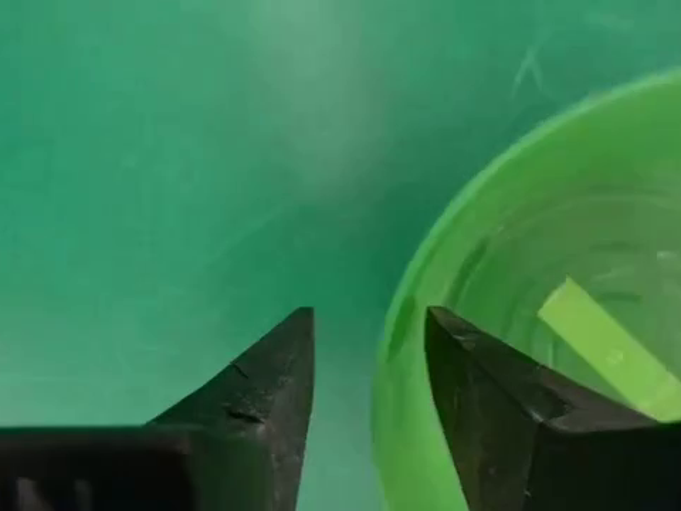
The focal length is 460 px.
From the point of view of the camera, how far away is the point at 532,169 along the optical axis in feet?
0.398

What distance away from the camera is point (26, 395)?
15.9 centimetres

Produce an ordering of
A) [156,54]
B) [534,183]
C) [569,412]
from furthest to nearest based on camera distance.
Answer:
[156,54] → [534,183] → [569,412]

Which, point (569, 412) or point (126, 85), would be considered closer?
point (569, 412)

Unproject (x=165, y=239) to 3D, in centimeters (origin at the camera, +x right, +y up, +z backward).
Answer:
(-5.8, 0.5, -15.0)

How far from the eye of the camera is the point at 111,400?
0.507ft

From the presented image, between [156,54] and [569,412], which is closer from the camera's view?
[569,412]

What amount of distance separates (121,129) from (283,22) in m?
0.064

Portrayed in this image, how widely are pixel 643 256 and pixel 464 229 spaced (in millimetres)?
47

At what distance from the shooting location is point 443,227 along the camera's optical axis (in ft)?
0.415

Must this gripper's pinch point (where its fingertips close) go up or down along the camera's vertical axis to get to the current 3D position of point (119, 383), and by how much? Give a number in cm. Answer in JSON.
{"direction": "down", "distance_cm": 2.5}

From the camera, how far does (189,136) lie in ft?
0.485

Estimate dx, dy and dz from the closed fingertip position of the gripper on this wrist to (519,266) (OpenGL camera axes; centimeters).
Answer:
(4.1, 1.6, -1.8)

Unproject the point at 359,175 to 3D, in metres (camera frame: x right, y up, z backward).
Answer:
(0.006, 0.024, -0.140)

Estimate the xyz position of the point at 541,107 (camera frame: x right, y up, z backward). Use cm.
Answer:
(5.7, 4.2, -13.0)

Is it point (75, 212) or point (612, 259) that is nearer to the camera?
point (612, 259)

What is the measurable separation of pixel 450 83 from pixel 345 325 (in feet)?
0.257

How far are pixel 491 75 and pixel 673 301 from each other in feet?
0.257

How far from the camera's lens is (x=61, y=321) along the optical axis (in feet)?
0.514

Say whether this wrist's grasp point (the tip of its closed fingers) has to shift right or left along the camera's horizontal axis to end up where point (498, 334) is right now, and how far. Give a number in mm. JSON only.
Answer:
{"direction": "right", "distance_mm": 36}

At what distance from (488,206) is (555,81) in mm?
41

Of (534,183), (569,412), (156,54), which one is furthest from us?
(156,54)

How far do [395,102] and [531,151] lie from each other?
4.2 cm

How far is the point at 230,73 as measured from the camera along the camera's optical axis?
5.70 inches

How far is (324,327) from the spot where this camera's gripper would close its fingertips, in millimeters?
35

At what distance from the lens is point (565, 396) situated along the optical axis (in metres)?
0.066

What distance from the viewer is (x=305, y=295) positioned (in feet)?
0.468
